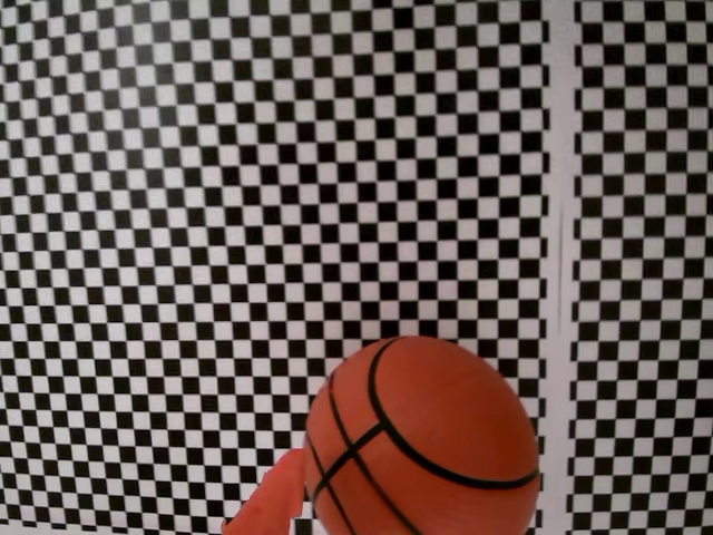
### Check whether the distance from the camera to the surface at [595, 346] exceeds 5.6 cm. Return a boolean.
true

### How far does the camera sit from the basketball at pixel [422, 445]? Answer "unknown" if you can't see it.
8 cm

